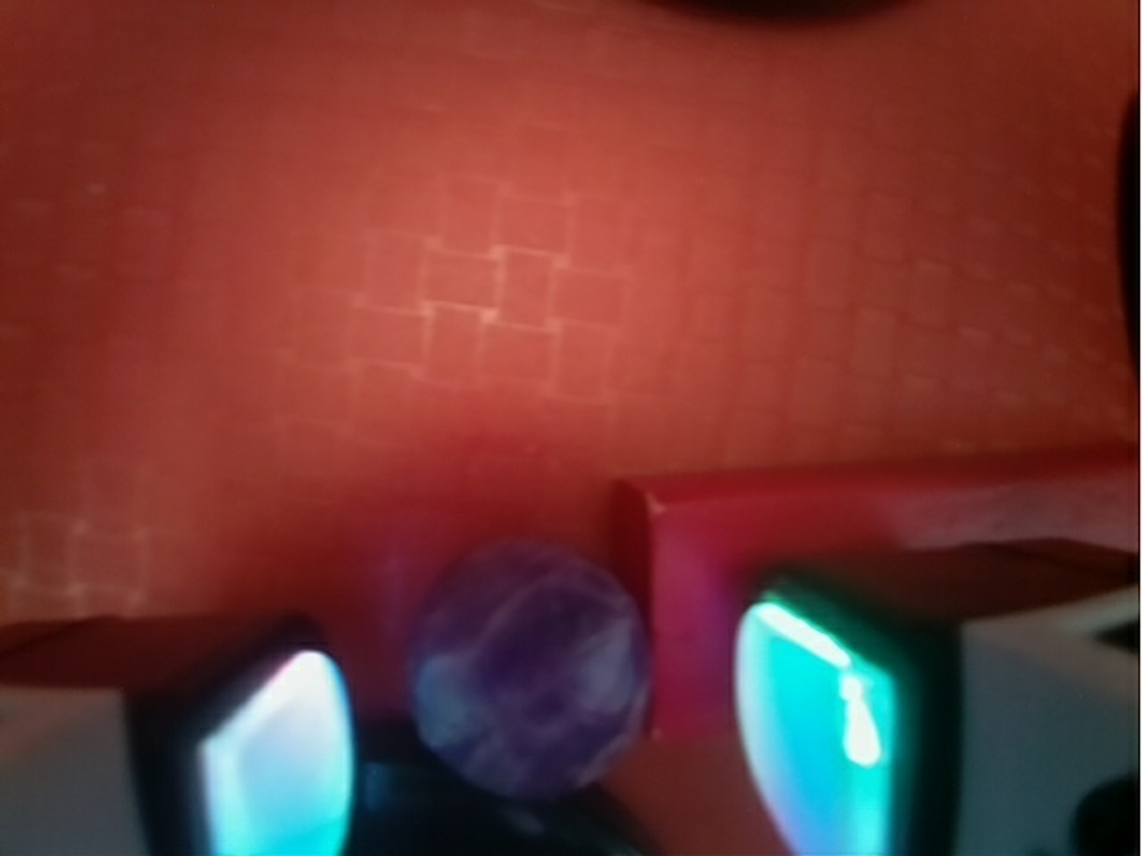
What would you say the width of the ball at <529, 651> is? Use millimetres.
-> 24 mm
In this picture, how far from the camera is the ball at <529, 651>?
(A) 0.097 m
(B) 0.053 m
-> B
